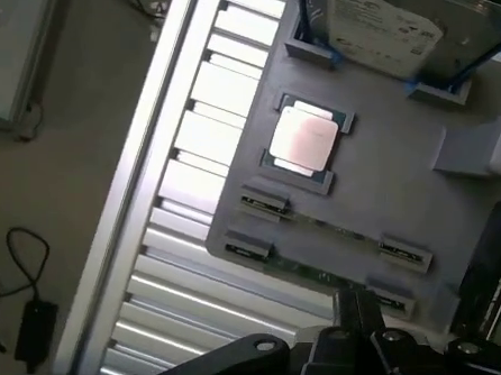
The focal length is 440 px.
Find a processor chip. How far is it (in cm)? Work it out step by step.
Pixel: (303, 138)
Edges: (292, 170), (312, 114)
Size in the image = √((312 − 292)² + (170 − 114)²) = 59 px
Real size ≈ 4.3 cm
Distance from the camera = focal length × real size ÷ size in the image = 440 × 4.3 ÷ 59 = 32.1 cm
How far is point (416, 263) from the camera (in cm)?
31.3
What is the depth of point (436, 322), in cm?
32.9
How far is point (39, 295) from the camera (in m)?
1.230
